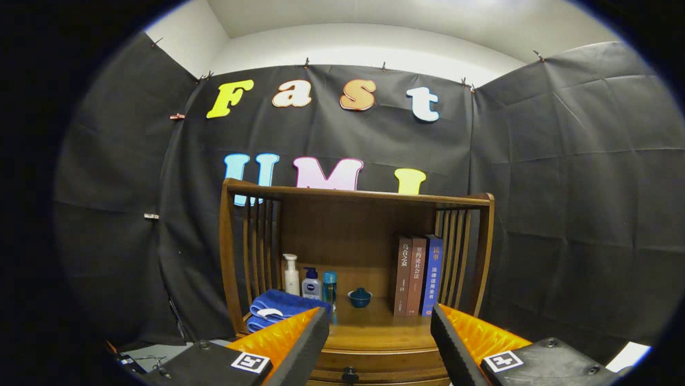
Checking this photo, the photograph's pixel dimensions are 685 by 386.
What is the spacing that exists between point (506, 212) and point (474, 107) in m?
0.819

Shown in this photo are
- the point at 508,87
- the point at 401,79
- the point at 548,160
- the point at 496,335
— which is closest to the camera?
the point at 496,335

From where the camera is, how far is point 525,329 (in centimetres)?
52.7

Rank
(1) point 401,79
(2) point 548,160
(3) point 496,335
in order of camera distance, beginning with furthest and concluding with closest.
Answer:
(1) point 401,79
(2) point 548,160
(3) point 496,335

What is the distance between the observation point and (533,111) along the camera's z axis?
743 millimetres

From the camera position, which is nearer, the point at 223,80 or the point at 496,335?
the point at 496,335

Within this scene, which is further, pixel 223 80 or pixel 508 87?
pixel 223 80

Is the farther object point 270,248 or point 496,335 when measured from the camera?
point 270,248

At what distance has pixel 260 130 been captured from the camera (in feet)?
3.825

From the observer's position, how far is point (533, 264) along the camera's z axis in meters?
0.619

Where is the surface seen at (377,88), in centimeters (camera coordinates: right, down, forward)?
(18.1, -73.2, 120.9)

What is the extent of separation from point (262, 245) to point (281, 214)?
0.178 metres

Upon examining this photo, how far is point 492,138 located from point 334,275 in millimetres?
1142

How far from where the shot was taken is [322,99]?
1.190 meters

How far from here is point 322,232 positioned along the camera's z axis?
75.0cm

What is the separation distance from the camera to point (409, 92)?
3.933 ft

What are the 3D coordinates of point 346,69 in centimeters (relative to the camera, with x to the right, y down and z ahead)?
(-1.7, -91.5, 124.5)

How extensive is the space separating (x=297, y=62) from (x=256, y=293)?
154.6 cm

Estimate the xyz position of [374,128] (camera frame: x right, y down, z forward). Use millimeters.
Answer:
(158, -397, 1148)

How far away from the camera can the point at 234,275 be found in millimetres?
426

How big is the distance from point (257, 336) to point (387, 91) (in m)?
1.395

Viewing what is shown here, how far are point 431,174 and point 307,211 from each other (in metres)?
0.682

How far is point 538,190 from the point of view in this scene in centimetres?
68.5
